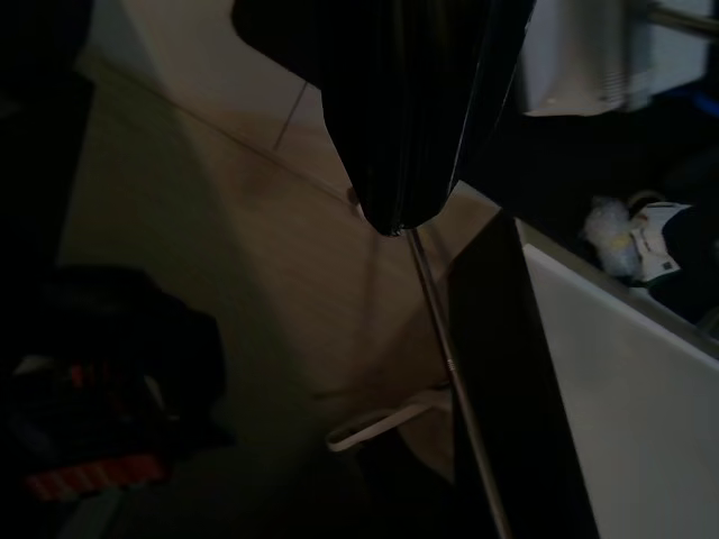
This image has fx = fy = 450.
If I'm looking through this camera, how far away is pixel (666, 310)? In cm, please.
89.5 cm
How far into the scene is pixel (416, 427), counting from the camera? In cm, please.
102.7 cm
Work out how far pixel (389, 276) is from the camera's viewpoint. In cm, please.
93.8 cm
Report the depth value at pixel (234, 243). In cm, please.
94.2 cm
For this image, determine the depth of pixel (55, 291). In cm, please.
93.7 cm
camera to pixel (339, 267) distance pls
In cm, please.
94.1 cm
